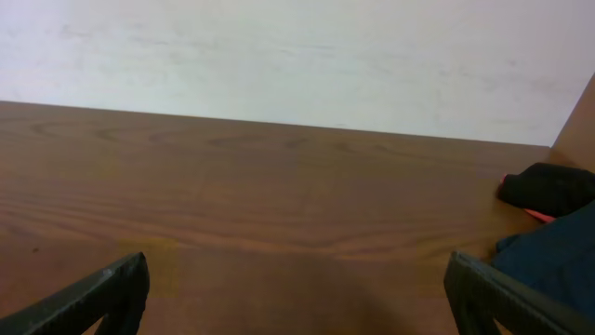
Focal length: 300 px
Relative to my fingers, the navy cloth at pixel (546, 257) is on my right.
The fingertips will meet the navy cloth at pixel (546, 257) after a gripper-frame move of 233 mm to the right, 121 mm down and 147 mm forward.
